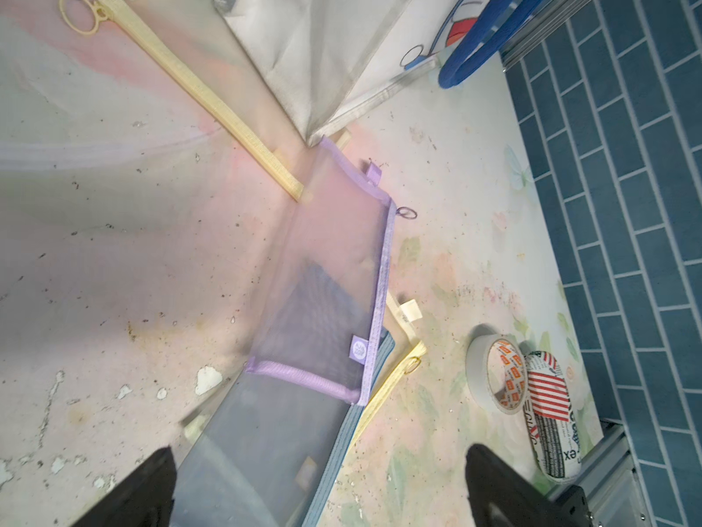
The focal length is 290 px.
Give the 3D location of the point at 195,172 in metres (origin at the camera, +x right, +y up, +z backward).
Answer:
(-0.134, 0.072, -0.245)

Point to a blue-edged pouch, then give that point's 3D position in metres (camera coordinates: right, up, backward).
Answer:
(263, 447), at (-0.071, -0.139, -0.224)

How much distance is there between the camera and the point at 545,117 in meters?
0.691

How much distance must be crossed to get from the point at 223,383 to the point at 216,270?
8.6 cm

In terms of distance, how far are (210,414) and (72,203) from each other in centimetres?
17.3

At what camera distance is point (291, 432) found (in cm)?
23.9

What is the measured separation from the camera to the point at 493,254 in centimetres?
48.6

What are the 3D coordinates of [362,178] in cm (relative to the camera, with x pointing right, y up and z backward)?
(1.1, 8.8, -34.1)

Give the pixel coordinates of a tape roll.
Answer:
(496, 379)

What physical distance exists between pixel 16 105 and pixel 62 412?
19.6 centimetres

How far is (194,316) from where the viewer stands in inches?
8.61

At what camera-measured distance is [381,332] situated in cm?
30.8

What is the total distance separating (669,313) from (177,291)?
752mm

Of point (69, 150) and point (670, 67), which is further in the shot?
point (670, 67)

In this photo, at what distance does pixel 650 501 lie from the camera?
0.574 m

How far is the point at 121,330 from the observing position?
0.622ft

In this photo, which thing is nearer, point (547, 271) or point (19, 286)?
point (19, 286)

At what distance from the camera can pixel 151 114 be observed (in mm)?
235
